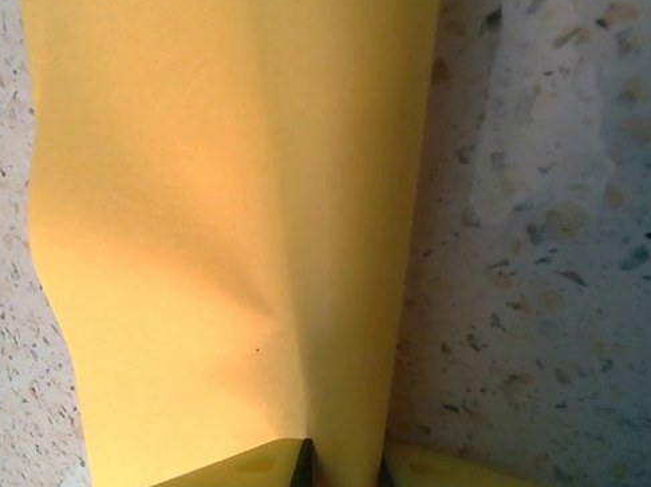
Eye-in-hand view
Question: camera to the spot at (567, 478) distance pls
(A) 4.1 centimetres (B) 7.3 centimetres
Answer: (B)

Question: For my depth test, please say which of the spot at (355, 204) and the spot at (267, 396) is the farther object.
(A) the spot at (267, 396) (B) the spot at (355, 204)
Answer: (A)

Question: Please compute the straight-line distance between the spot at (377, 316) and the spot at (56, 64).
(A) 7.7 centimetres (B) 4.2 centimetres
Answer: (A)

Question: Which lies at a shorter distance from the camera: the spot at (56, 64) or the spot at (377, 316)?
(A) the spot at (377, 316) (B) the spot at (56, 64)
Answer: (A)

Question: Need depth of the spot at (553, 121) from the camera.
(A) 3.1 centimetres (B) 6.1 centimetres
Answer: (B)

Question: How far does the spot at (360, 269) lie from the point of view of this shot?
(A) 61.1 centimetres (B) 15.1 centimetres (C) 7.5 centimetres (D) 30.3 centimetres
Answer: (C)

